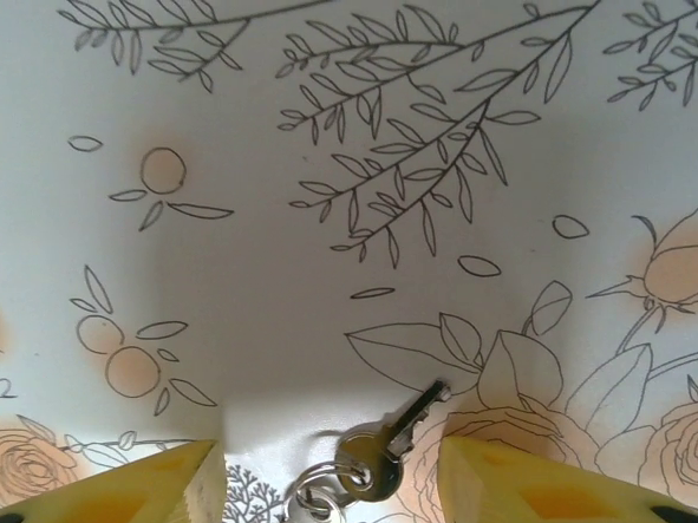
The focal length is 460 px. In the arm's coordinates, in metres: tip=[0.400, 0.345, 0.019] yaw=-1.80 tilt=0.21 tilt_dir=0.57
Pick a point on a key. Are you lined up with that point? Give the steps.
Key: pixel (409, 420)
Where the gripper would land: (334, 452)
Gap right in the image ≈ 0.015 m
Gap up in the image ≈ 0.009 m
Image right, in the arm's axes = (cos(yaw), sin(yaw)) = (cos(-1.80), sin(-1.80)) = (-0.227, -0.974)
Image up, in the arm's axes = (-sin(yaw), cos(yaw)) = (0.974, -0.227)
Move = gap right × image right + gap up × image up = 0.015 × (-0.227, -0.974) + 0.009 × (0.974, -0.227) = (0.005, -0.017) m
Goal = tip + move = (0.400, 0.345) + (0.005, -0.017) = (0.405, 0.328) m
Length of the move = √(0.005² + (-0.017)²) = 0.018 m
Lined up (within 0.02 m)? 0.018 < 0.02, so yes
